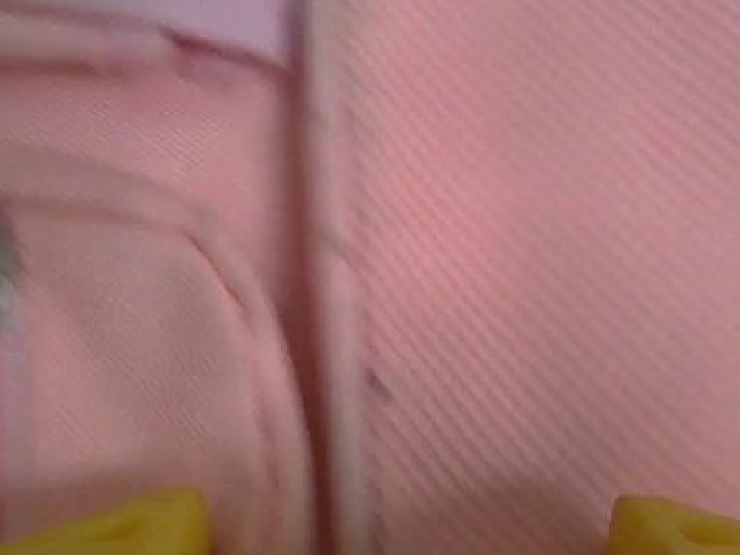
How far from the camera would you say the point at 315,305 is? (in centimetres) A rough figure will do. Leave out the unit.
10
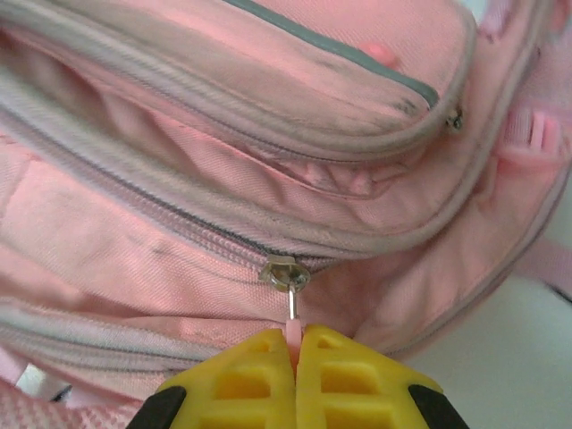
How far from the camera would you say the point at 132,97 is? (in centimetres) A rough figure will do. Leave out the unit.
10
